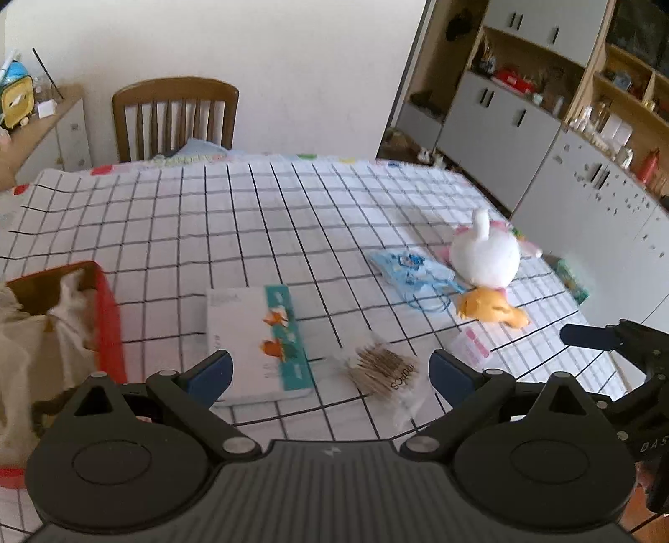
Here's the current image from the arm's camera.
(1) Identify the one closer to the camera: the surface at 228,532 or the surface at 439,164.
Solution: surface at 228,532
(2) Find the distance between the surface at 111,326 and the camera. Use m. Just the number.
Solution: 0.22
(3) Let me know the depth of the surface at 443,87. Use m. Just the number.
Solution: 2.45
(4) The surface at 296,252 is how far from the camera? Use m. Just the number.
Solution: 0.38
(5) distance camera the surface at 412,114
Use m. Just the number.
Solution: 2.67
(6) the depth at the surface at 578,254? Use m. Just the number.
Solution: 1.57
